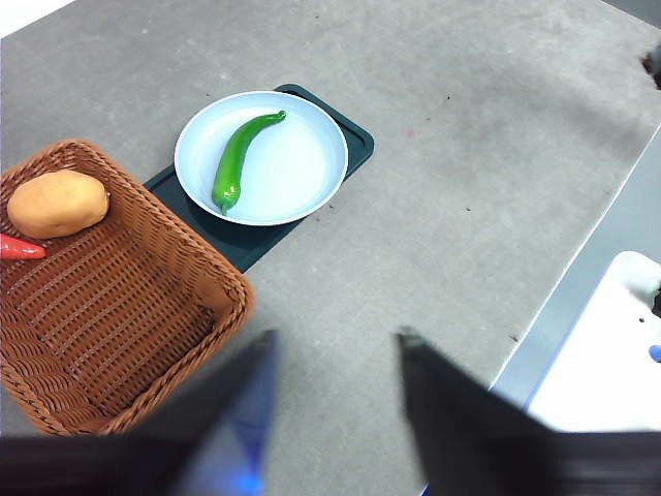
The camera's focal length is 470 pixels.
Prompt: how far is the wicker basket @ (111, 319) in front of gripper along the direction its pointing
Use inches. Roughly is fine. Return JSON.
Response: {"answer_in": 12}

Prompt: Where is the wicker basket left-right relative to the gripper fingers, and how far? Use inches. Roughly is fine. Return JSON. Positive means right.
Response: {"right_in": -9}

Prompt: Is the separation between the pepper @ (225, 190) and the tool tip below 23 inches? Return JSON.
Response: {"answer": true}

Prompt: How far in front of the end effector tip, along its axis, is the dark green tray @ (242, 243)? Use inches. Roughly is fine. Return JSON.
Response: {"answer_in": 15}

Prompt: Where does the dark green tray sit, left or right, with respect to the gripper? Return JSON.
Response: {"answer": "left"}

